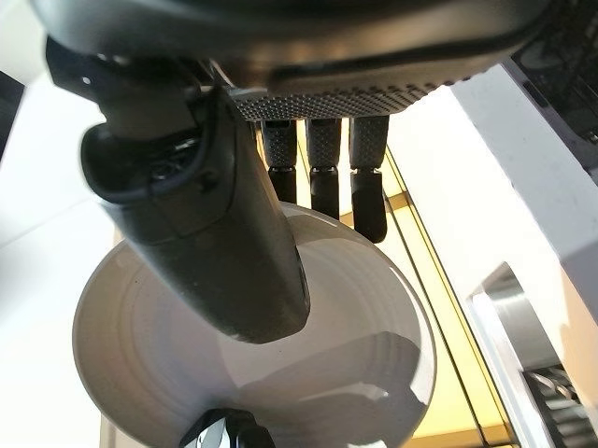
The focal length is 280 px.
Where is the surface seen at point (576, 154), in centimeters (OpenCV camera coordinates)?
(19.7, -5.6, 19.9)

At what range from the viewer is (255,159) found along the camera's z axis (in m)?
0.064

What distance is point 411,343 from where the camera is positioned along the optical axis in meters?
0.132

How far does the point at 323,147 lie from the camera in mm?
145

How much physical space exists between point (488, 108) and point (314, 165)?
6.66 inches

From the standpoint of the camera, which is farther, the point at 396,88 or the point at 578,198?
the point at 578,198

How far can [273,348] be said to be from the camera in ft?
0.499

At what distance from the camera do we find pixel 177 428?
0.490ft

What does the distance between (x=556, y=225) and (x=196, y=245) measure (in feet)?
0.707

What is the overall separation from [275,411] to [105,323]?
3.88 inches

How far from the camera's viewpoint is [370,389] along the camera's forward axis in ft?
0.482

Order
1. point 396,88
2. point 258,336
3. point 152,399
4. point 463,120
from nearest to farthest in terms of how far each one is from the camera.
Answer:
point 396,88 → point 258,336 → point 152,399 → point 463,120

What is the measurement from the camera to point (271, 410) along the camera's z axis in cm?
15.6

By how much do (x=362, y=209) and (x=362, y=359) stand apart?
0.078 m

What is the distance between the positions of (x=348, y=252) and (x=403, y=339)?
0.051 meters

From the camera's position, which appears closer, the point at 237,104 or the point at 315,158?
the point at 237,104

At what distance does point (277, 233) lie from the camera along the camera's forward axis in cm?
7.6

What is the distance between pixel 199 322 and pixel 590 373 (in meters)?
0.238

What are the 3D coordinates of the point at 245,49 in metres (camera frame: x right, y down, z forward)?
(-0.008, -0.029, 0.045)

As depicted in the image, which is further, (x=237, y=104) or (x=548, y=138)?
(x=548, y=138)

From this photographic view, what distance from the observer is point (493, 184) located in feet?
0.702

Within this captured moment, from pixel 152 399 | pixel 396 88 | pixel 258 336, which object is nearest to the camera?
pixel 396 88

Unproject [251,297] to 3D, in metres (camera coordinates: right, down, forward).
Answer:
(-0.013, 0.018, 0.077)
